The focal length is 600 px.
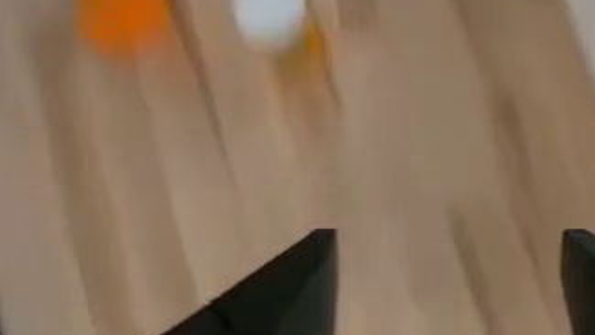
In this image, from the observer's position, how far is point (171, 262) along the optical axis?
1.416 feet

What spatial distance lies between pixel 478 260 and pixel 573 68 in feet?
0.479

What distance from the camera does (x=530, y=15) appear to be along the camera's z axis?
0.390m

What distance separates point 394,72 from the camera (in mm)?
409

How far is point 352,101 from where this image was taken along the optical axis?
1.358 ft

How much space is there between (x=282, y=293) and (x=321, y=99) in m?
0.347

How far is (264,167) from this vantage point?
1.390ft

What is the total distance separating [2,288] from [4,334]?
0.031m

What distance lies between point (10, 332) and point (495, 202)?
13.65 inches

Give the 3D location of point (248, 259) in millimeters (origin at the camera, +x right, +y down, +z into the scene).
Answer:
(-31, 62, 419)

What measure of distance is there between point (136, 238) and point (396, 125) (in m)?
0.197

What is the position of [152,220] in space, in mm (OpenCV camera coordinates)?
(-97, 37, 438)

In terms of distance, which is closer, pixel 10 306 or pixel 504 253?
pixel 504 253

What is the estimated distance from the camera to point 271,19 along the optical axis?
0.368m

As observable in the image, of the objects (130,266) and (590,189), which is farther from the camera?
(130,266)

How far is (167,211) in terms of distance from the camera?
0.437 m

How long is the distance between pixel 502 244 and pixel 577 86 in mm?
119

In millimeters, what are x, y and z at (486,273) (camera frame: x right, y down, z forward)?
(125, 70, 379)

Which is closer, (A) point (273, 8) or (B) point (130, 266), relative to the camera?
(A) point (273, 8)

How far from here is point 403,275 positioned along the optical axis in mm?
392

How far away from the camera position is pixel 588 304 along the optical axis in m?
0.088
